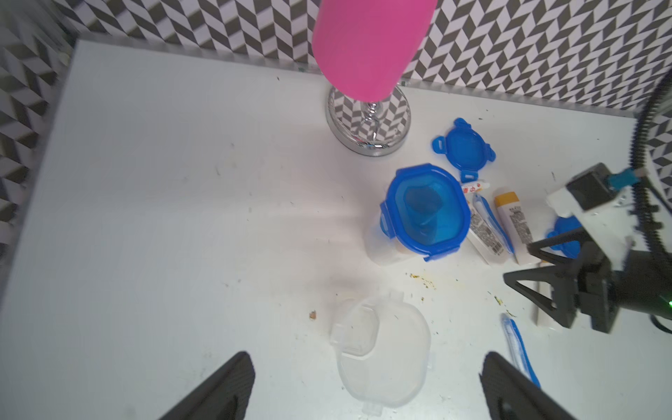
Where does the blue lid at pixel (467, 152) sit laterally compared with the fingertips in metres?
Right: 0.203 m
in gripper frame, up/down to the blue lid at pixel (467, 152) in metres?
Up: 0.005 m
which way to nudge the arm for the white bottle at pixel (507, 203), left or right
Right
How far forward, along the gripper's axis, is the blue lid at pixel (467, 152) from the tips of the jaws in metres?
0.380 m
What's the forward offset of the white bottle at pixel (507, 203) from the fingertips along the tool axis in metres?
0.316 m
